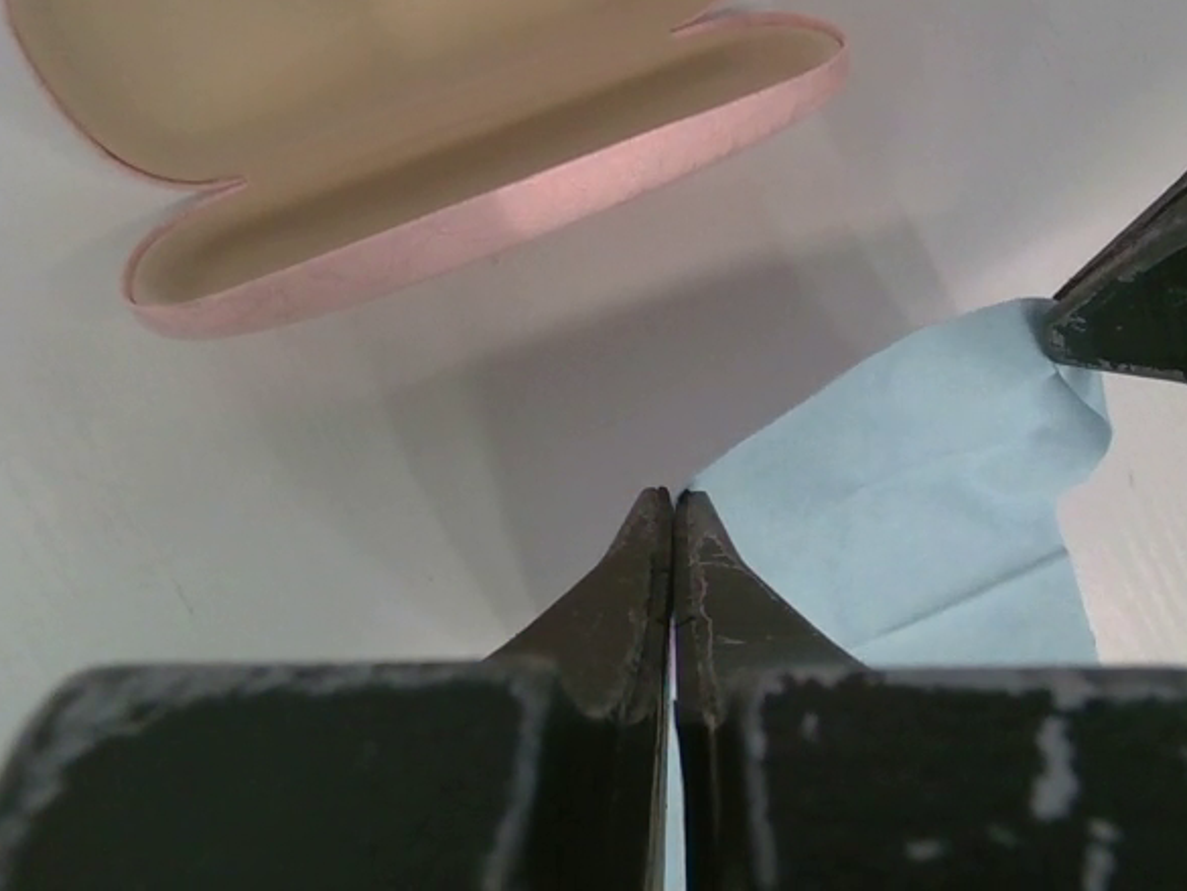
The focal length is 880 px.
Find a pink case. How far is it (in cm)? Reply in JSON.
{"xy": [419, 84], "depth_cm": 20.5}
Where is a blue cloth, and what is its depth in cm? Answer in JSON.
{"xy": [885, 496], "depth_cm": 20.8}
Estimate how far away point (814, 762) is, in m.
0.032
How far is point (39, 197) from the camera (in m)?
0.199
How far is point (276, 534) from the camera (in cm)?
20.1
